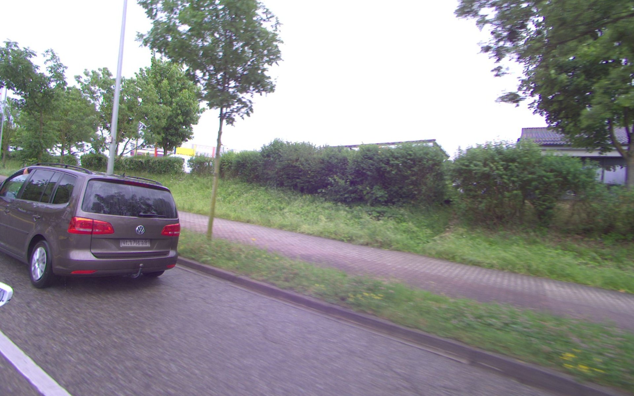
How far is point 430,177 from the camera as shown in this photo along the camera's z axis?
13.7m

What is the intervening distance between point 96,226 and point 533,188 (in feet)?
46.5

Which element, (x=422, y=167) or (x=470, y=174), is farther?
(x=422, y=167)

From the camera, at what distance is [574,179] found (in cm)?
1113

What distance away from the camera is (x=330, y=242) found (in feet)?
37.7

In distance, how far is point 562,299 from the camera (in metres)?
6.79

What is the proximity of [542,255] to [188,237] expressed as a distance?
10.6 meters

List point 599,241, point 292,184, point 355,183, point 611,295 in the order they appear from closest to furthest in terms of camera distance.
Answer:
point 611,295 → point 599,241 → point 355,183 → point 292,184

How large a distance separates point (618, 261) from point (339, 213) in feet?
32.6

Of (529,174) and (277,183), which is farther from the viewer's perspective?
(277,183)

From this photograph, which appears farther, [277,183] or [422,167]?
[277,183]

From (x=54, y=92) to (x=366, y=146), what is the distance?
13.0 metres

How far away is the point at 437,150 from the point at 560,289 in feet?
24.7

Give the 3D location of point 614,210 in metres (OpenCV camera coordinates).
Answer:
(9.89, 0.13, 10.89)

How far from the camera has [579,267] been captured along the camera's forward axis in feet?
29.5

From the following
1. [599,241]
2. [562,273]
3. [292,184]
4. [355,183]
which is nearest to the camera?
[562,273]

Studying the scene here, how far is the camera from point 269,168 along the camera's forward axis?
1951 cm

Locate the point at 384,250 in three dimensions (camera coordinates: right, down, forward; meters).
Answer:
(2.26, 1.43, 11.14)

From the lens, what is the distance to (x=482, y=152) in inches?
505

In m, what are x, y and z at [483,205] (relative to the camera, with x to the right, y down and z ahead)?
(6.19, -0.05, 12.24)

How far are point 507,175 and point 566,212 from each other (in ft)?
11.7

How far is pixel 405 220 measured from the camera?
1392cm

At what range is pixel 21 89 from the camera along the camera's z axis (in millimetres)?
12227
